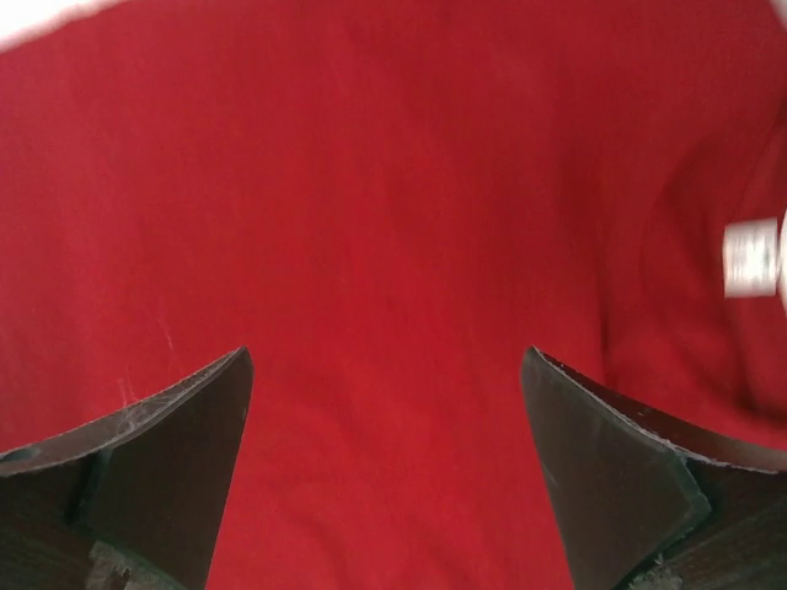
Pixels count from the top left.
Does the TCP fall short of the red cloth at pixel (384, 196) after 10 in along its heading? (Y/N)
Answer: N.
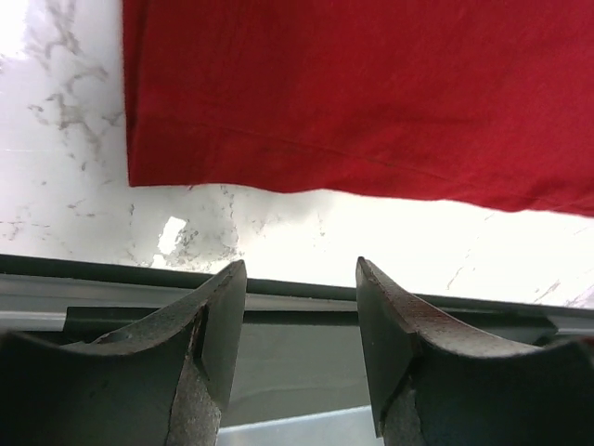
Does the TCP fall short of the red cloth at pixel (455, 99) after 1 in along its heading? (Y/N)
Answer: Y.
